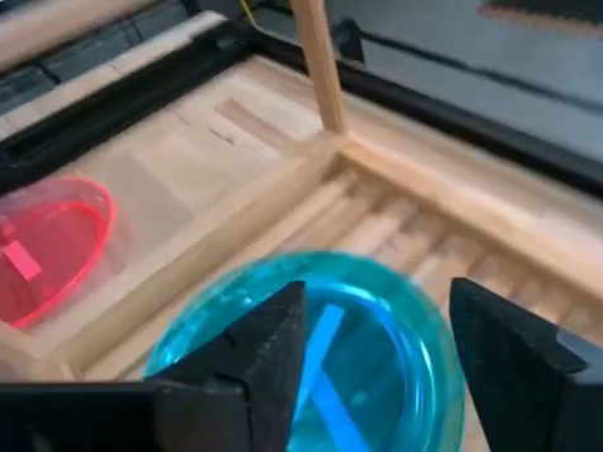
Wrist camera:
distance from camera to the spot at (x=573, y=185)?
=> 0.252 m
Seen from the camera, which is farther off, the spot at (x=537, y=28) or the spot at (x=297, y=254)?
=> The spot at (x=537, y=28)
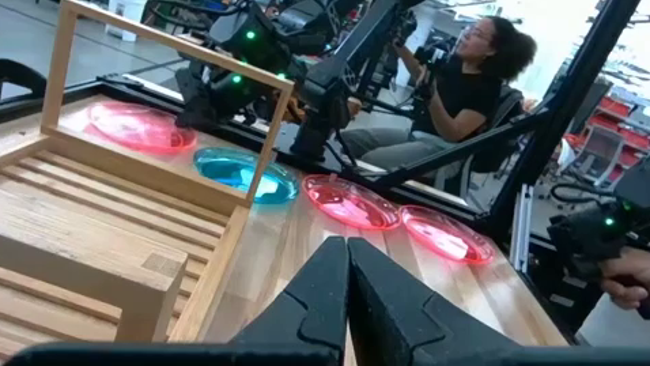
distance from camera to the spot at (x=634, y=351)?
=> 0.036 m
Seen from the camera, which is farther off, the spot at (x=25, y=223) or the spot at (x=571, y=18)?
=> The spot at (x=571, y=18)
